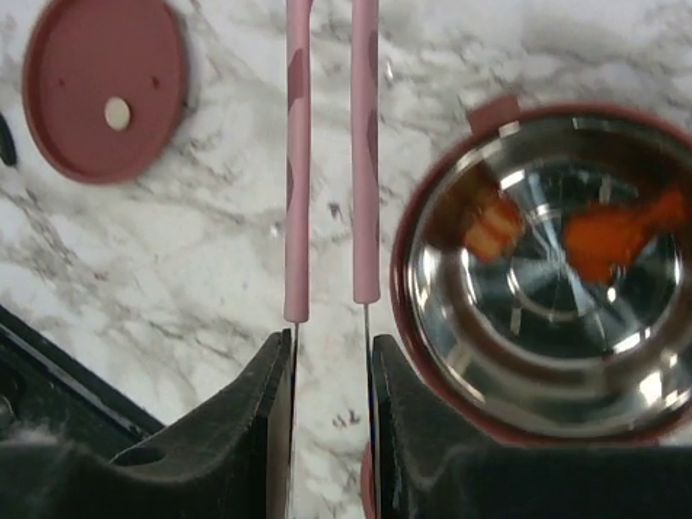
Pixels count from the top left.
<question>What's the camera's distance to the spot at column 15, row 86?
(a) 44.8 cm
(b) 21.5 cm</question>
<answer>a</answer>
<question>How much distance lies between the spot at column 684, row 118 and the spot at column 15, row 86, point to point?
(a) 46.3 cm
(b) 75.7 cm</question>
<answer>a</answer>
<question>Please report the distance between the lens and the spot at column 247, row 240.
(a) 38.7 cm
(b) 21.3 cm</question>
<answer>a</answer>
